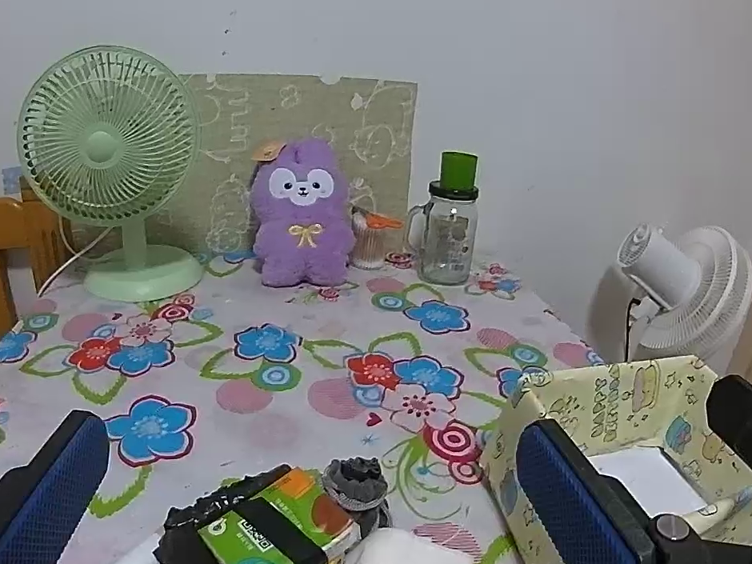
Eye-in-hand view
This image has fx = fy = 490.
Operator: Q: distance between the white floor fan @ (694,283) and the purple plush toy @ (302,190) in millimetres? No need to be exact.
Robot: Approximately 714 millimetres
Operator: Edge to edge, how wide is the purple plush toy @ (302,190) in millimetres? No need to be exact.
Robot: Approximately 132 millimetres
